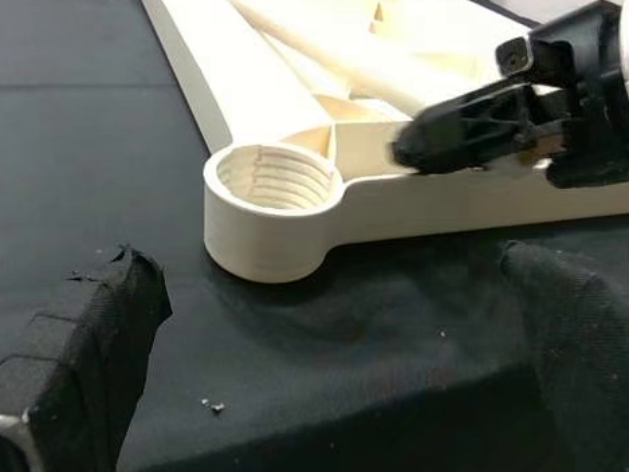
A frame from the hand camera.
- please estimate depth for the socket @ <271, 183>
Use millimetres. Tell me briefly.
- 236 millimetres, roughly.
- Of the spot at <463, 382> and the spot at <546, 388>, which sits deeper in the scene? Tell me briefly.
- I think the spot at <463, 382>.
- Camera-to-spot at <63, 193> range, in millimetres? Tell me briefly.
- 238 millimetres.
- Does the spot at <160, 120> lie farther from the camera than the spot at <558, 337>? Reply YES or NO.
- YES
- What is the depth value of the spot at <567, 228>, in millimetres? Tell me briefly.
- The camera is 300 millimetres from the spot at <567, 228>.
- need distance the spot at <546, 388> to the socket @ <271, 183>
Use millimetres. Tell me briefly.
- I'd say 162 millimetres.
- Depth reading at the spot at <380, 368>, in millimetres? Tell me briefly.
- I'd estimate 194 millimetres.
